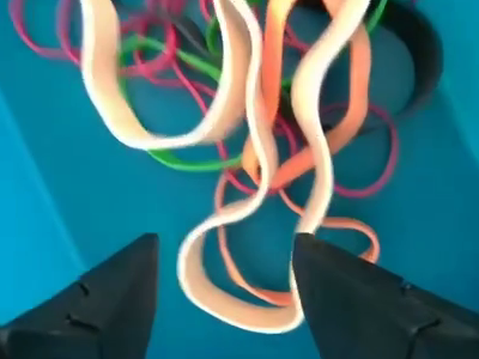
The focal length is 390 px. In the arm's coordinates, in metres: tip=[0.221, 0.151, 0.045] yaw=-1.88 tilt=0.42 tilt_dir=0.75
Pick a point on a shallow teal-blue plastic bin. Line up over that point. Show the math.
Shallow teal-blue plastic bin: at (22, 193)
Where the gripper would land: (257, 210)
Error right in the image ≈ -0.104 m
Error up in the image ≈ 0.003 m
Image right, in the arm's axes = (cos(yaw), sin(yaw)) = (cos(-1.88), sin(-1.88)) = (-0.304, -0.953)
Image up, in the arm's axes = (-sin(yaw), cos(yaw)) = (0.953, -0.304)
Move = error right * image right + error up * image up = -0.104 * (-0.304, -0.953) + 0.003 * (0.953, -0.304) = (0.034, 0.098) m
New position = tip + move = (0.221, 0.151) + (0.034, 0.098) = (0.255, 0.249) m
Distance to move = sqrt(0.034^2 + 0.098^2) = 0.104 m
Lined up before moving (within 0.02 m)? 0.104 >= 0.02, so no
